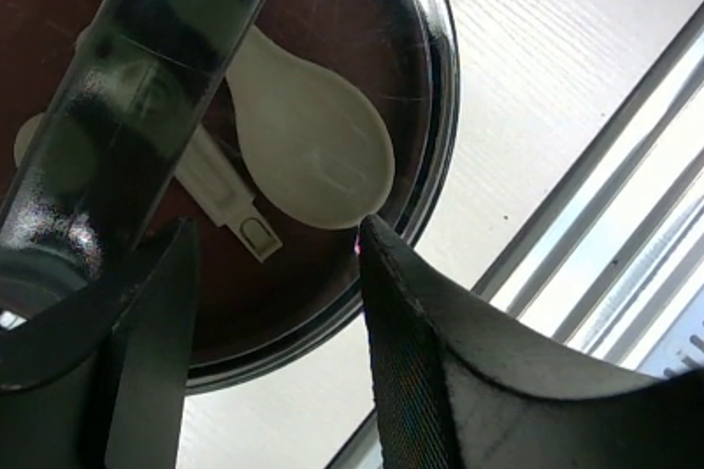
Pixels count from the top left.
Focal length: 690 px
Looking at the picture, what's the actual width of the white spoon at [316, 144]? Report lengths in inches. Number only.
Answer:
1.7
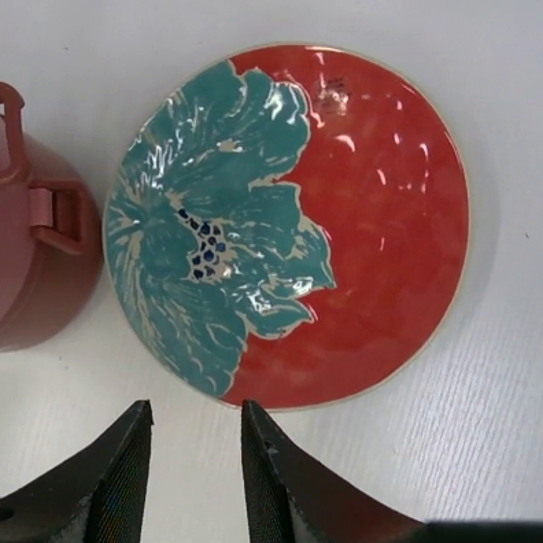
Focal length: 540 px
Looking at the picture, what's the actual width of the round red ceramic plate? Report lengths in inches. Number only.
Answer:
8.3
